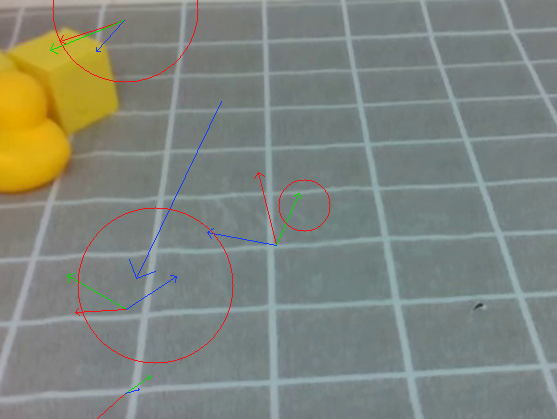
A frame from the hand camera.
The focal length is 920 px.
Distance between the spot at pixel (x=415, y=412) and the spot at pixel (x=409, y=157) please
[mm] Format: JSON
{"estimate_mm": 173}
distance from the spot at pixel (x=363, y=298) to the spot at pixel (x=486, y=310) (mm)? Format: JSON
{"estimate_mm": 51}
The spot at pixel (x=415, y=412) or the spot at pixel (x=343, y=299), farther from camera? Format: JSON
{"estimate": "spot at pixel (x=343, y=299)"}
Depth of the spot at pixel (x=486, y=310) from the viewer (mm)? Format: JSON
{"estimate_mm": 368}
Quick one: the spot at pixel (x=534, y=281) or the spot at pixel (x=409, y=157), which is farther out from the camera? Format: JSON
{"estimate": "spot at pixel (x=409, y=157)"}
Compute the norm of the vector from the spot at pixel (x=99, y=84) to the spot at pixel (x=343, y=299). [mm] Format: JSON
{"estimate_mm": 191}
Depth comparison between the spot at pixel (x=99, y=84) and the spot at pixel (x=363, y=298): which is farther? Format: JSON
{"estimate": "spot at pixel (x=99, y=84)"}
